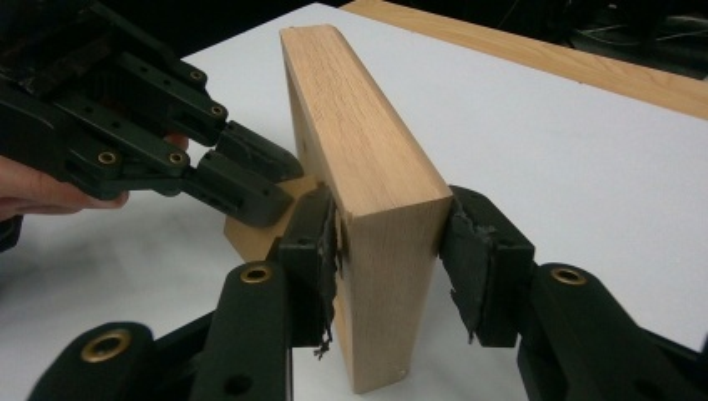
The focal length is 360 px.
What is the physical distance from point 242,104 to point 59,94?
0.245 m

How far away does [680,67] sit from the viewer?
4.511 feet

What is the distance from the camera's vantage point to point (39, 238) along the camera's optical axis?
0.267m

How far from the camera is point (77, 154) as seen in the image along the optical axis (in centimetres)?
11.9

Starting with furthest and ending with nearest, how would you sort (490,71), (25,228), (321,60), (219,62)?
(219,62) → (490,71) → (25,228) → (321,60)

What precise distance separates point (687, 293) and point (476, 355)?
0.368ft

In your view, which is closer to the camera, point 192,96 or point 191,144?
point 192,96

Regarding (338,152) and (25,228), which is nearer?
(338,152)

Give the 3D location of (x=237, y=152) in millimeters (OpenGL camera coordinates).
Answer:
(-51, 21, -162)

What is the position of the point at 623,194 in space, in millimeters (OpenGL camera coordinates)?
(171, 3, -228)

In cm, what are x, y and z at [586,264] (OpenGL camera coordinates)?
(12.8, -3.6, -19.8)

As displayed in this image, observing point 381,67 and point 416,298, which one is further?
point 381,67

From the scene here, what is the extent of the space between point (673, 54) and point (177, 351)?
199.7 cm

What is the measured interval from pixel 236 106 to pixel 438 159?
21.4cm

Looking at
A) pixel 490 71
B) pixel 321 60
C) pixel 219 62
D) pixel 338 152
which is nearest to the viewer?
pixel 338 152

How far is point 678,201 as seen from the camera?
21.9 cm

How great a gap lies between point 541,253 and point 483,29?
358 mm

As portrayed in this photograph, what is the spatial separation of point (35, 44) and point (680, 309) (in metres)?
0.299

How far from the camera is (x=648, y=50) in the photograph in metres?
1.482

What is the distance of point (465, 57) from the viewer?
373 millimetres

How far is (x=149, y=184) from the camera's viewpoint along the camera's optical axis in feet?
0.440

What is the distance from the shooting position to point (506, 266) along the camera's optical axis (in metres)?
0.069

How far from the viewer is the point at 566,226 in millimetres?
217
